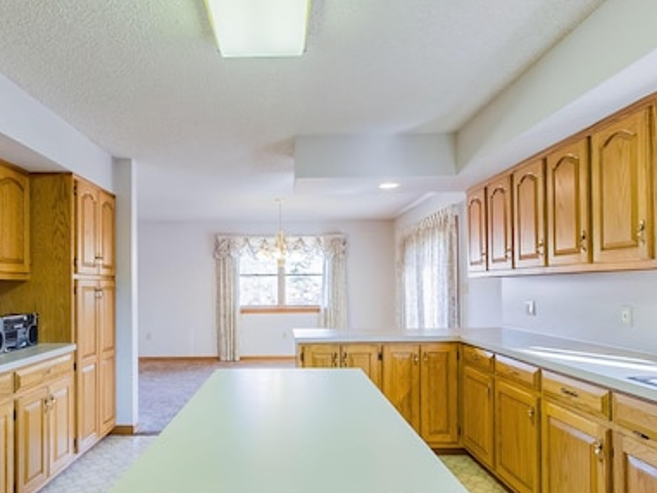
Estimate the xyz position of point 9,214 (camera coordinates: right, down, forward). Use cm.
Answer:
(-213, -21, 287)

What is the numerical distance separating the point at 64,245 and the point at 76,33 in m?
1.64

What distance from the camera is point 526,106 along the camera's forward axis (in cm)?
260

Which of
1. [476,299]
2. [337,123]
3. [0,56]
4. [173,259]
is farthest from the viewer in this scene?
[173,259]

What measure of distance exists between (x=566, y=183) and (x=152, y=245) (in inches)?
246

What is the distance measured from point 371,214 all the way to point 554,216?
14.7 feet

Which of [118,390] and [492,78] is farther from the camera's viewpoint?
[118,390]

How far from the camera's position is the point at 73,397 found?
3.02 metres

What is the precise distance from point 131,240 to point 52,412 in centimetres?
158

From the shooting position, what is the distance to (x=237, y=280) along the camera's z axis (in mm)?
7358

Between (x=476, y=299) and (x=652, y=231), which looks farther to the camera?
(x=476, y=299)

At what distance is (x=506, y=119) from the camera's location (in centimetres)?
282

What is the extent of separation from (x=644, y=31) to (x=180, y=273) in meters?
6.67

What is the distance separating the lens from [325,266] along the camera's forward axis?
25.0ft

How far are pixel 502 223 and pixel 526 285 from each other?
57cm

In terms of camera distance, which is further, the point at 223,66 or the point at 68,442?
the point at 68,442

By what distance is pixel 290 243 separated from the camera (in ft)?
24.8

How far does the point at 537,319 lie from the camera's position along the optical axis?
3.49 metres

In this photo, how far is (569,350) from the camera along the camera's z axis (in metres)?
2.59

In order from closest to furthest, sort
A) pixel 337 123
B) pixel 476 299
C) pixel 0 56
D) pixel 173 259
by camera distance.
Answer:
pixel 0 56 → pixel 337 123 → pixel 476 299 → pixel 173 259

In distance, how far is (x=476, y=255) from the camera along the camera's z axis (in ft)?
12.7

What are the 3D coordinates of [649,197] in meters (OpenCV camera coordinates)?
(1.36, -0.20, 2.14)

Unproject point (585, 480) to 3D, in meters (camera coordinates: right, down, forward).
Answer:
(1.10, 1.02, 2.05)
